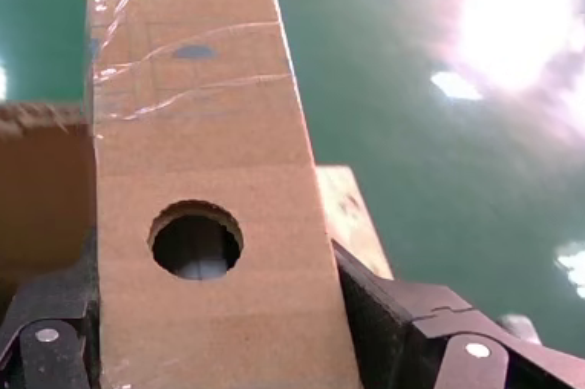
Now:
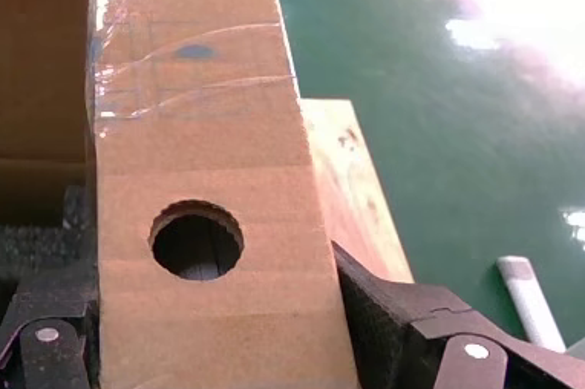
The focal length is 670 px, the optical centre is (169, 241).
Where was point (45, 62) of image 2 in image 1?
[83, 190]
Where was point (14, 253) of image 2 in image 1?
hidden
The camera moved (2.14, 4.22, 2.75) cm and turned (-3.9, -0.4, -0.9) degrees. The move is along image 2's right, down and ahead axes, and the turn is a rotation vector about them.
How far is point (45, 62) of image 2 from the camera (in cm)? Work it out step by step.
In image 1: (83, 190)
Lens distortion: small
Corrected for the turn = (83, 190) rotated by (3.9, 0.4, 0.9) degrees = (88, 143)
Shift in y = 143 − 62 = 81 px
Pixels from centre = 143 − 241 = -98 px
Depth = (focal length × move down − pixels from centre × move ahead) / shift = (670 × 4.22 − (-98) × 2.75) / 81 = (2827.4 − (-269.5)) / 81 = 3096.9 / 81 = 38.2 cm
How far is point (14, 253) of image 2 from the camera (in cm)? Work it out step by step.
In image 1: hidden, so can't triangulate
Estimated depth ≈ 40.5 cm
